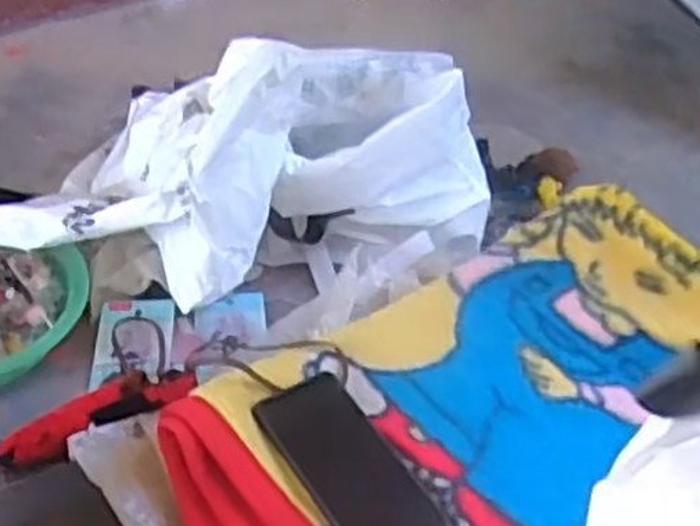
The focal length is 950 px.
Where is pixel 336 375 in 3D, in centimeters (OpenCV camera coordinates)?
(-1.2, 9.4, 79.8)

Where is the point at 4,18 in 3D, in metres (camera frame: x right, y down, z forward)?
(-0.533, -0.377, 1.426)

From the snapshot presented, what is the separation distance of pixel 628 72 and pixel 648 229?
0.69 meters

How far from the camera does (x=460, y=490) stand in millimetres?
742

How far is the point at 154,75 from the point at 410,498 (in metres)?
0.85

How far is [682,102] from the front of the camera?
148.5cm

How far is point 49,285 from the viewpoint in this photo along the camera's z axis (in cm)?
92.1

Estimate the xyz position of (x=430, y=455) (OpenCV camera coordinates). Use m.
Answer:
(0.063, 0.153, 0.760)

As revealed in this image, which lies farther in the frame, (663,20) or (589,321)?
(663,20)

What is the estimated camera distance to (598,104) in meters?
1.46

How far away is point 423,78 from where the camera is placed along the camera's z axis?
1.08 meters

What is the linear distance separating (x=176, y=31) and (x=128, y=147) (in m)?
0.47

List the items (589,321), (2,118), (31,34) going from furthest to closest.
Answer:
(31,34), (2,118), (589,321)

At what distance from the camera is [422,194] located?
1045 millimetres

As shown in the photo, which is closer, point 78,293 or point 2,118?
point 78,293

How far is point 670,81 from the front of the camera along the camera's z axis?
1521mm

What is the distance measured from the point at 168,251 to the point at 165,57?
1.827 feet

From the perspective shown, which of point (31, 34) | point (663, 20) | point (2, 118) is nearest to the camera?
point (2, 118)

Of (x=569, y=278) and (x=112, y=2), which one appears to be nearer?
(x=569, y=278)

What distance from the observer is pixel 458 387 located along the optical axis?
0.83m

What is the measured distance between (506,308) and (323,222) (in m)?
0.24

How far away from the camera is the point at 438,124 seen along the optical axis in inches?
41.35

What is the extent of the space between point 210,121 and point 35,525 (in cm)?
39.5
